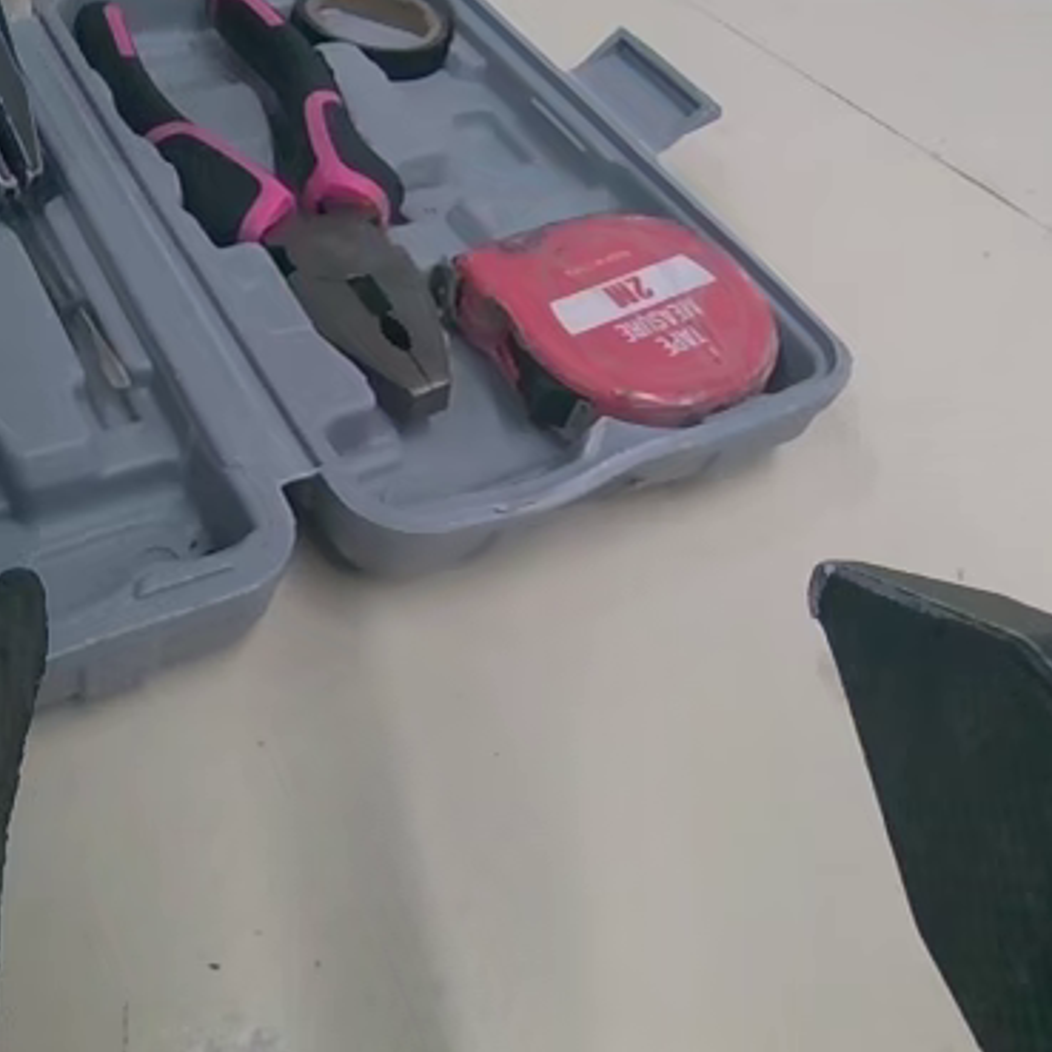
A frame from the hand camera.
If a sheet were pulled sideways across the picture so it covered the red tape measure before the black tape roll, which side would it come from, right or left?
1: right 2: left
1
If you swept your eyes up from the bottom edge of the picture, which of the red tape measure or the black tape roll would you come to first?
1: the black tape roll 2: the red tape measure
2
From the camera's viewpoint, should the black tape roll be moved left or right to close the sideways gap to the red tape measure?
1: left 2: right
2
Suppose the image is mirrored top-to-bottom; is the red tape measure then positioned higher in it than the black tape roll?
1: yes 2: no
1
